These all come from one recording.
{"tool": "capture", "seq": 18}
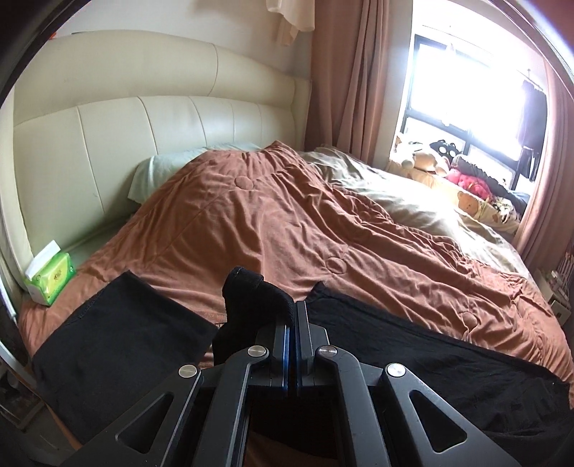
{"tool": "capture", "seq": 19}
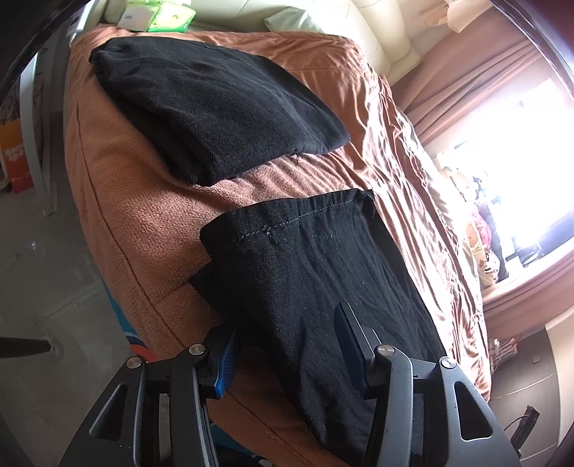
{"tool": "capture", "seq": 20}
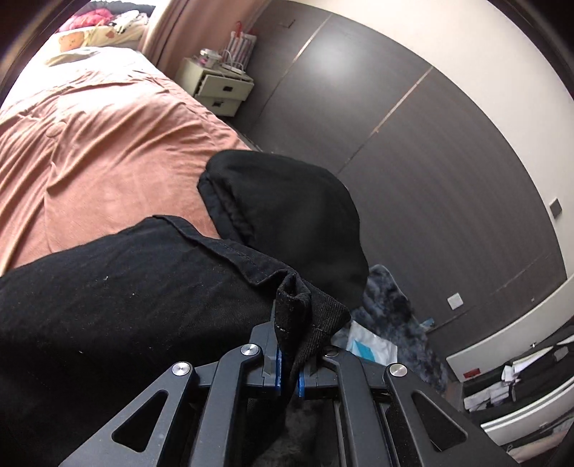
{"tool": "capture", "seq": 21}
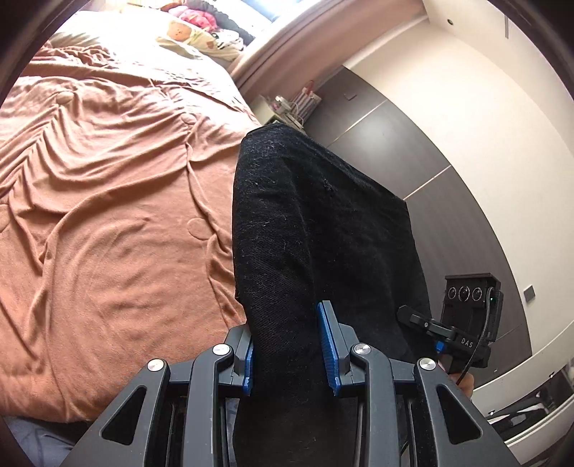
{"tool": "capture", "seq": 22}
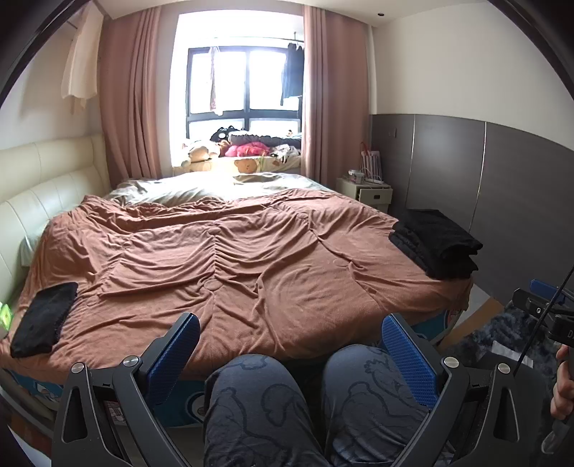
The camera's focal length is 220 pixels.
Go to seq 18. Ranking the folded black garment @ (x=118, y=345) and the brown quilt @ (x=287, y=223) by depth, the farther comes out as the brown quilt.
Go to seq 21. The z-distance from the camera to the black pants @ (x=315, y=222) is 14.9 cm.
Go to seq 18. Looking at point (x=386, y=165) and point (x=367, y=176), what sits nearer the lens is point (x=367, y=176).
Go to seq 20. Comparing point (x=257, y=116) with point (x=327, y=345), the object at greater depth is point (x=257, y=116).
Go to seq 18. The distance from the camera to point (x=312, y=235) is 57.4 cm.
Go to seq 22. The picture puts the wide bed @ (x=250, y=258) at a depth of 64.9 cm.
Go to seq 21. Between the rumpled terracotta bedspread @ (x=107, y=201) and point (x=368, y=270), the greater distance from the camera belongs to the rumpled terracotta bedspread @ (x=107, y=201).
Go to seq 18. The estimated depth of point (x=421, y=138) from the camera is 168.0 cm.
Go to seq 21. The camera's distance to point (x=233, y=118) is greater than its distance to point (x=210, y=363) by 60.6 cm.
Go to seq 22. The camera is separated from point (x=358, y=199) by 178.9 cm.
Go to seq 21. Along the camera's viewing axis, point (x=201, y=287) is 30.6 cm out.
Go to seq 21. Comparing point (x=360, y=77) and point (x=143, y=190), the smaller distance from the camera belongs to point (x=143, y=190).
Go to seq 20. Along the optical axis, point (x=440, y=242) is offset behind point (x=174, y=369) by 88.4 cm.
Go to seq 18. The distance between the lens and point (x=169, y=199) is 45.9 cm.
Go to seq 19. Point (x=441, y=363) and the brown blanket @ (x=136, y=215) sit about 15.5 cm from each other.
